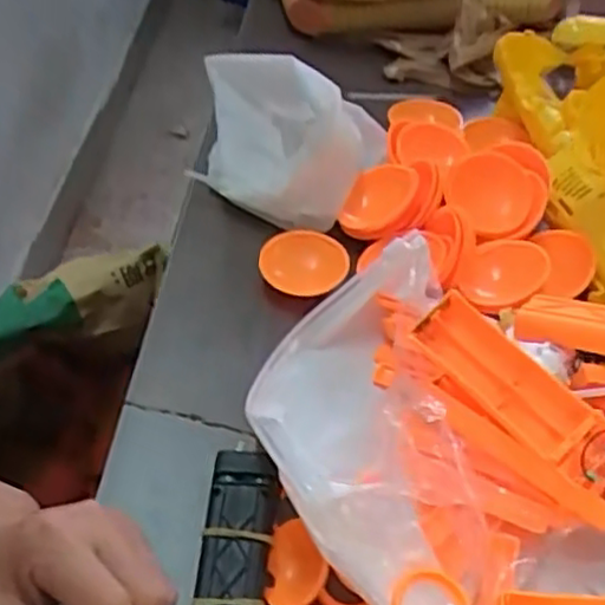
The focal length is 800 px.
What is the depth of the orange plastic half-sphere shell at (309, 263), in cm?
50.3
